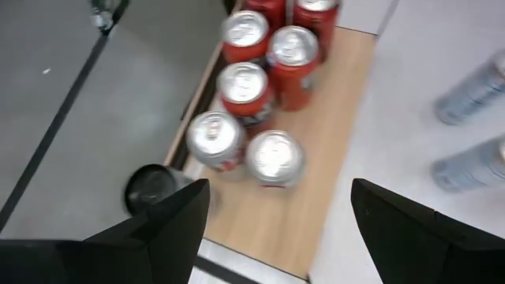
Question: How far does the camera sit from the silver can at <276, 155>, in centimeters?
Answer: It's roughly 26.1 cm from the lens.

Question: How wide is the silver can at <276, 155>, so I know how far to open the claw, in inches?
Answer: I'd say 2.4 in.

